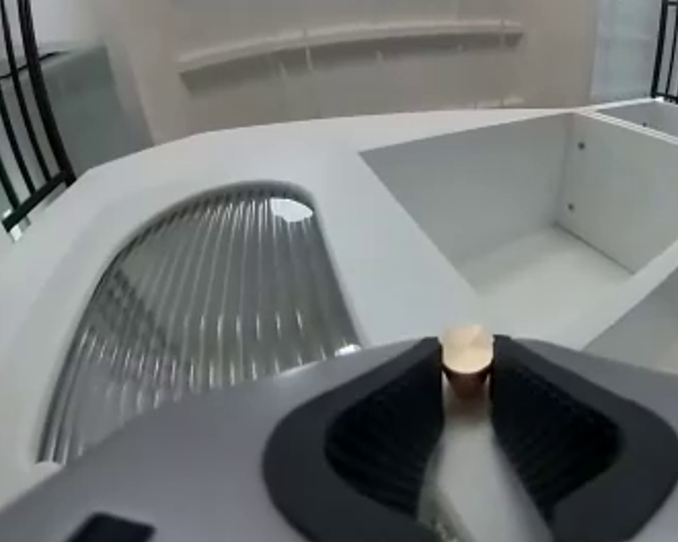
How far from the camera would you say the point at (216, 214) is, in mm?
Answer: roughly 278 millimeters
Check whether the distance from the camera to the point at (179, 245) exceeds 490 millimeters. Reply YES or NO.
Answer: NO
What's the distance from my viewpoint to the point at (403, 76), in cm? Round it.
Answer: roughly 395 centimeters
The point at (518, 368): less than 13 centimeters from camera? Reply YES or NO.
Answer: YES
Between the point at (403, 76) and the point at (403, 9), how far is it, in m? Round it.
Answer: roughly 1.01 meters
